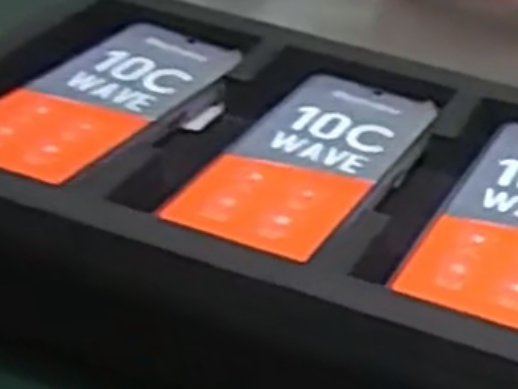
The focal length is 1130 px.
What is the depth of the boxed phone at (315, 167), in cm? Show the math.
Opposite edges: (158, 214), (435, 106)
True span across the line of sight ≈ 14.7 cm
Span in the image = √((435 − 158)² + (214 − 106)²) = 297 px
Depth = focal length × true span ÷ span in the image = 1130 × 14.7 ÷ 297 = 55.9 cm
